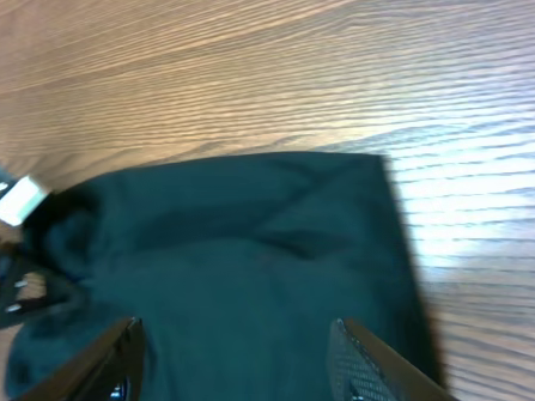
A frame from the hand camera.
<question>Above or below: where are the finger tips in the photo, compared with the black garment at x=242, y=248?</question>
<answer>below</answer>
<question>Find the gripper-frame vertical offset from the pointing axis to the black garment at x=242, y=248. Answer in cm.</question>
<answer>down: 9.8 cm</answer>
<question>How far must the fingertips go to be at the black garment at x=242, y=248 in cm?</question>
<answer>21.8 cm</answer>
